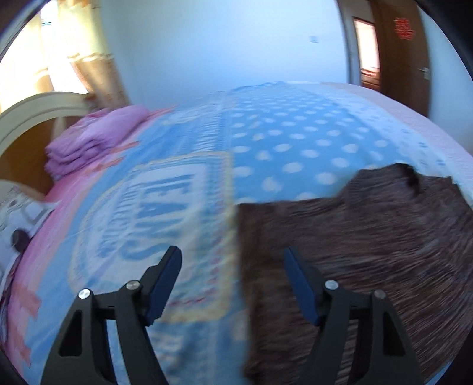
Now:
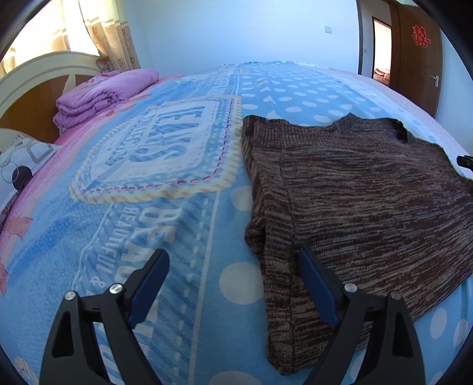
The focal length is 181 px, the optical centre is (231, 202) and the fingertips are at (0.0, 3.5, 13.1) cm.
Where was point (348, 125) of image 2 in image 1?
[357, 187]
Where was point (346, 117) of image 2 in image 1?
[355, 178]
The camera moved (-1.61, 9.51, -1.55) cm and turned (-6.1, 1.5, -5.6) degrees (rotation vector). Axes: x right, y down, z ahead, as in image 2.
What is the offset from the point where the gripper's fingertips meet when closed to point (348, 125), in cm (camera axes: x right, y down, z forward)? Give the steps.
Same point in image 1: (357, 187)
Lens distortion: too large to triangulate
Depth by eye: about 21.3 cm
Right of the camera: about 17.7 cm
Down from the camera: about -11.6 cm
Offset = (right, down, depth) - fingertips = (17.7, -11.6, 21.3) - (0.0, 3.5, 13.1) = (17.7, -15.1, 8.2) cm
Between the fingers? no
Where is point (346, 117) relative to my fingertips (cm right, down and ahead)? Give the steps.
Same point in image 1: (355, 178)
Lens distortion: too large to triangulate
Depth by eye: about 21.4 cm
Right of the camera: about 17.7 cm
Down from the camera: about -12.9 cm
Offset = (right, down, depth) - fingertips = (17.7, -12.9, 21.4) - (0.0, 3.5, 13.1) = (17.7, -16.4, 8.3) cm
Between the fingers? no
